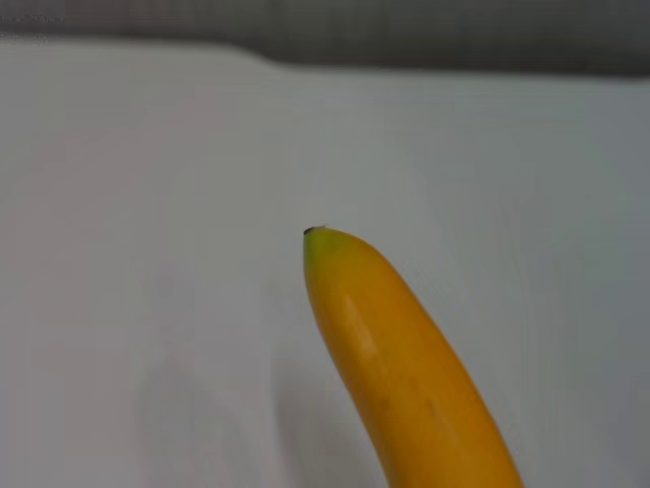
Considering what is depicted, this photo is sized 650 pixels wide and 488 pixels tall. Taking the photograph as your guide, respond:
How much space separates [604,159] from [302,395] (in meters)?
0.308

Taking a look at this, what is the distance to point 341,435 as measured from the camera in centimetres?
28.2

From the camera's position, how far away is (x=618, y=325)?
0.354 metres

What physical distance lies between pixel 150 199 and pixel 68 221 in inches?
1.88

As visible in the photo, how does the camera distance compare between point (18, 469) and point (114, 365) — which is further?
point (114, 365)

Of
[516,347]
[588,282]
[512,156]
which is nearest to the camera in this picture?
[516,347]

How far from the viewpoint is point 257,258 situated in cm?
35.5

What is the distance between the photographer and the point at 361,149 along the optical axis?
1.429 ft

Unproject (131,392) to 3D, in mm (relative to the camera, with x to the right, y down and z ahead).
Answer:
(-85, 67, 284)

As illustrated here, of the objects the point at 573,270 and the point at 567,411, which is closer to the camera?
the point at 567,411

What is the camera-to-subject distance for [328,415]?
28.8 cm

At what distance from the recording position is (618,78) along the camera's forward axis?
1.868 feet

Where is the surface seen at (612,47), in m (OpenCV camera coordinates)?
(0.257, -0.174, 0.544)

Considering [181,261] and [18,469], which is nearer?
[18,469]

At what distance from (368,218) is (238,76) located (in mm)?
171

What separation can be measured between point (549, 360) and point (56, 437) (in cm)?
24.3

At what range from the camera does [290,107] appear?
0.460 m

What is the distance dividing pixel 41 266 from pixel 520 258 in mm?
276

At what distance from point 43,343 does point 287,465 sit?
0.131 m

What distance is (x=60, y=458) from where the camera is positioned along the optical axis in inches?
10.16

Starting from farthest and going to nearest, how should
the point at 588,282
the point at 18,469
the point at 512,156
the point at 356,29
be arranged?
the point at 356,29 → the point at 512,156 → the point at 588,282 → the point at 18,469

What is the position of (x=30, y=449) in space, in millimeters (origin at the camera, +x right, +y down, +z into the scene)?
(-119, 84, 259)

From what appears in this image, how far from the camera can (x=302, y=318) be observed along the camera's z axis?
1.079 feet
